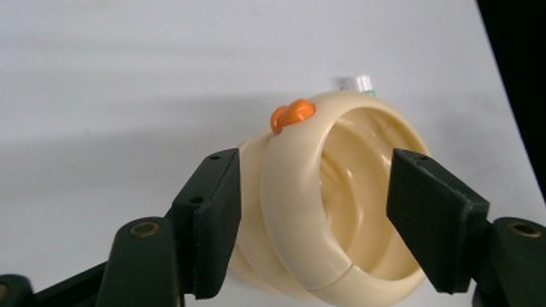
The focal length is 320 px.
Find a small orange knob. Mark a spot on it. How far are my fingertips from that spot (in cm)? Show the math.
Where the fingertips would meet: pixel (323, 188), depth ~ 11.2 cm
Small orange knob: pixel (290, 115), depth ~ 13.3 cm
Forward = object depth - fingertip depth = 13.3 - 11.2 = 2.1 cm
Right of the fingertips ~ -1.2 cm
Down from the fingertips ~ -2.9 cm
Straight-line distance = sqrt(forward**2 + right**2 + down**2) = sqrt(2.1**2 + (-1.2)**2 + (-2.9)**2) = 3.8 cm
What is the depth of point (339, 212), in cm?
20.7
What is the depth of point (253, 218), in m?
0.139
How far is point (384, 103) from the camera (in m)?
0.156
